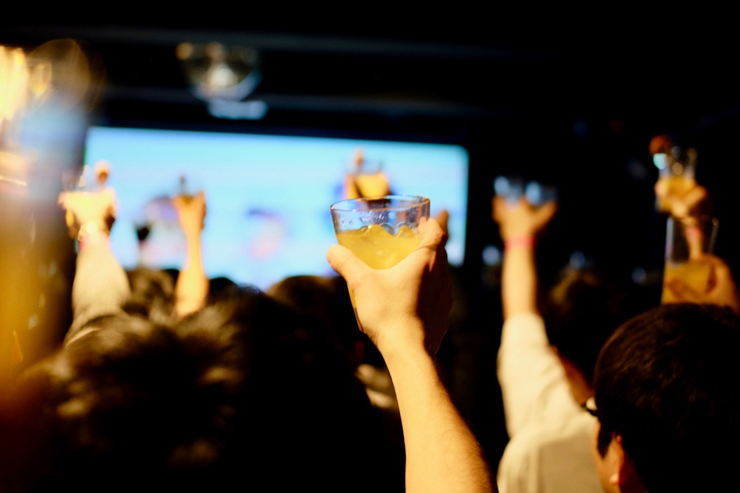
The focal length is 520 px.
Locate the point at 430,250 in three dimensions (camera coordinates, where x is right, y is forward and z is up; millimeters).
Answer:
(84, 721, -5)

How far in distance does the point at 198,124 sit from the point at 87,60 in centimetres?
96

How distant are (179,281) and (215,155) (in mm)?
2608

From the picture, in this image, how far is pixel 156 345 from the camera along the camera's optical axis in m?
0.63

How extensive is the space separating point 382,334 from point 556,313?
1.20 metres

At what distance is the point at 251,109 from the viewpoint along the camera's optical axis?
421 centimetres

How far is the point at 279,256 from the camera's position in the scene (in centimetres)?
385

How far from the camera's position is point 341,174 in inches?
161

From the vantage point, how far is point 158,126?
402 cm

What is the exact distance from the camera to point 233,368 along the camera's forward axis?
624 millimetres

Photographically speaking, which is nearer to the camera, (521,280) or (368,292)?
(368,292)

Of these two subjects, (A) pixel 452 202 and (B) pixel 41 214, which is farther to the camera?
(A) pixel 452 202

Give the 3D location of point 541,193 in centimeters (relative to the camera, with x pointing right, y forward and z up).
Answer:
(75, 226, 23)

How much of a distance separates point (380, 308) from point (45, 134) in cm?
347

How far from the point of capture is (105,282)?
1239mm

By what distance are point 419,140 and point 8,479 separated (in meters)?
3.91

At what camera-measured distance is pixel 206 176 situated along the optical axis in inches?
153

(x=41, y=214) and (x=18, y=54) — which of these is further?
(x=41, y=214)

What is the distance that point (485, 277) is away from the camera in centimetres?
453

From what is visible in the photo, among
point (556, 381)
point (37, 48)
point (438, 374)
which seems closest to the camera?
point (438, 374)

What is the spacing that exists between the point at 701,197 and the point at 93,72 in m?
4.20

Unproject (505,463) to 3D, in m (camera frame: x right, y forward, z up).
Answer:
(0.33, 1.25, -0.53)

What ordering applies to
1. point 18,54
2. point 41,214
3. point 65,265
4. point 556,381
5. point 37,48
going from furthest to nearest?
1. point 37,48
2. point 65,265
3. point 556,381
4. point 41,214
5. point 18,54
